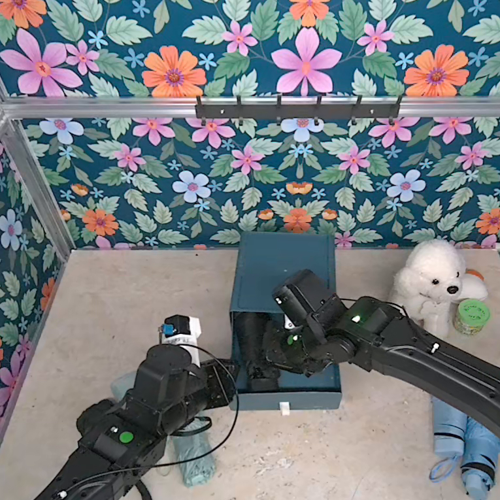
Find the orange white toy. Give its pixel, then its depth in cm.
(474, 287), 109.3 cm
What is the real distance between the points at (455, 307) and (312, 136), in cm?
48.8
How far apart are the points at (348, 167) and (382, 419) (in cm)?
55.2
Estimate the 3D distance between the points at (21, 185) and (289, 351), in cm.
75.7
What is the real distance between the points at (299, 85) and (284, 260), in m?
0.345
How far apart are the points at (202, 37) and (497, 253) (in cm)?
87.7
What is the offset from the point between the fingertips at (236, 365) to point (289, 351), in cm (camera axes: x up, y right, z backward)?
3.3, 8.4, 8.7
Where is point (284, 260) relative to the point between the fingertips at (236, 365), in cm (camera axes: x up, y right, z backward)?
18.1, 8.3, -10.7
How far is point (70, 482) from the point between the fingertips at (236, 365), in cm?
33.3
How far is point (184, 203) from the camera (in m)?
1.150
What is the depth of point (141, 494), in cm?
83.4
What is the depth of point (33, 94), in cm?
94.3
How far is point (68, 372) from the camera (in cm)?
101.2
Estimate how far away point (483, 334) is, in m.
1.057
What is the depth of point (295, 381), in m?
0.831
